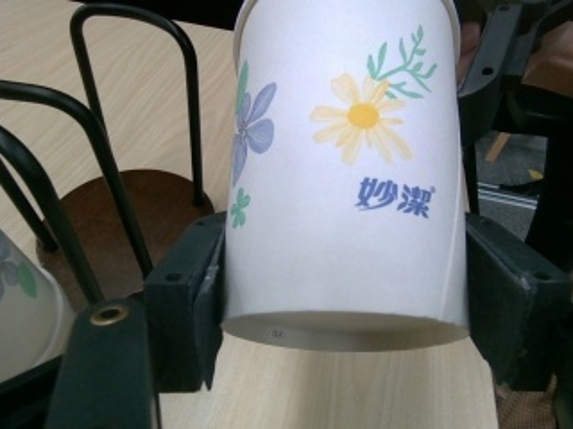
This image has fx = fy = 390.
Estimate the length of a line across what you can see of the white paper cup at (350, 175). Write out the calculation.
Real size ≈ 4.5 cm
Opposite edges: (231, 175), (461, 175)
Size in the image = 461 - 231 = 230 px
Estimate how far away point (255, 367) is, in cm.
20.5
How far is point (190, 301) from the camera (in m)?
0.066
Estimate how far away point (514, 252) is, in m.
0.068
